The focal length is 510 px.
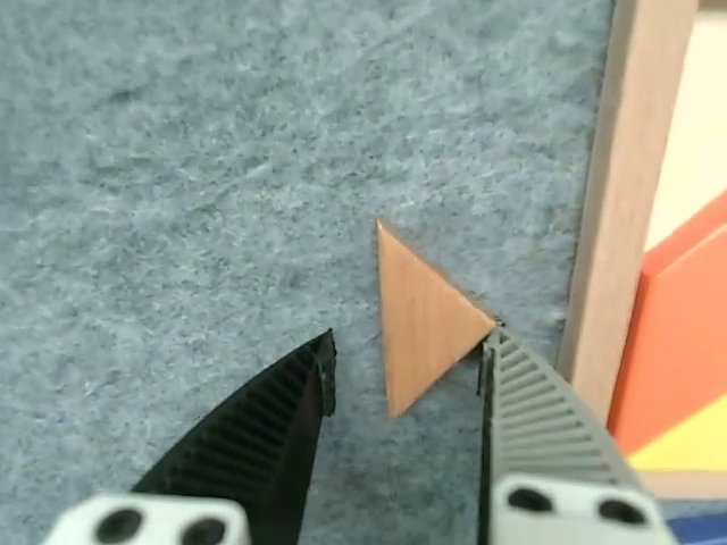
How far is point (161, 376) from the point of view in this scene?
0.418 ft

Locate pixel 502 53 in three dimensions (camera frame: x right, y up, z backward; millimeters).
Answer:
(27, 42, -98)

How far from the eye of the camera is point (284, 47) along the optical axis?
3.89 inches

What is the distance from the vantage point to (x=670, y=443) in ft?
0.388

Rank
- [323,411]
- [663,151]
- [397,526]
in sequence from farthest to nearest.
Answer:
[397,526], [323,411], [663,151]

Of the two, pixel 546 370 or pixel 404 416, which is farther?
pixel 404 416

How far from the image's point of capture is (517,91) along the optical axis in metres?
0.101

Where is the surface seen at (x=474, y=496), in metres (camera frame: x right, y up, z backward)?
(0.030, -0.060, -0.138)

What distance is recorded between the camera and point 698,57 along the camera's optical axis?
9.4 cm

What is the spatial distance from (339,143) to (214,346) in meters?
0.057

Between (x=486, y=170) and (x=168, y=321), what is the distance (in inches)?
3.15

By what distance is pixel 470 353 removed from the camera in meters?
0.122

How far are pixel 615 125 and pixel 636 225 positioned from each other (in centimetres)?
2.0

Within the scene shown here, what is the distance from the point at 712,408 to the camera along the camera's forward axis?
0.377 feet

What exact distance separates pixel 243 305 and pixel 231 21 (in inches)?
2.34

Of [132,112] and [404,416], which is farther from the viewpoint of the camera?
[404,416]

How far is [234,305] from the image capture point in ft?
0.391

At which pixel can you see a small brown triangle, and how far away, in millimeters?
[424, 321], 114 millimeters
